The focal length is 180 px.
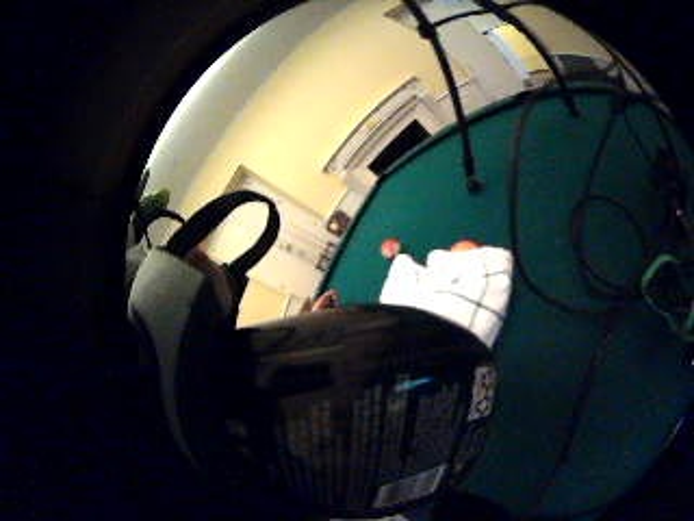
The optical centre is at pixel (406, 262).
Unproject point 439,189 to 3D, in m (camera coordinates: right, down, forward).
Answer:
(0.101, -0.229, 0.525)

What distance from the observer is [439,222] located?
436 mm

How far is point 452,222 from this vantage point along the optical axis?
0.396 m

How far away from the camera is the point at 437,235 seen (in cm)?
41.8

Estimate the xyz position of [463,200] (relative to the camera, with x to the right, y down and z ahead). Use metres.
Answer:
(0.135, -0.150, 0.402)

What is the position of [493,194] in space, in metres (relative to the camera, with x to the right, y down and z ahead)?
(0.183, -0.145, 0.330)

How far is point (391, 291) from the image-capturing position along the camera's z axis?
0.410m

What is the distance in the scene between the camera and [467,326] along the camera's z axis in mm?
172

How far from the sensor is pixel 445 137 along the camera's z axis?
0.756 metres

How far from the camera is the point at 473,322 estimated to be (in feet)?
0.566

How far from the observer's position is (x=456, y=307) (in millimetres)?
189

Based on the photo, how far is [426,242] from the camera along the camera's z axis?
1.434 feet
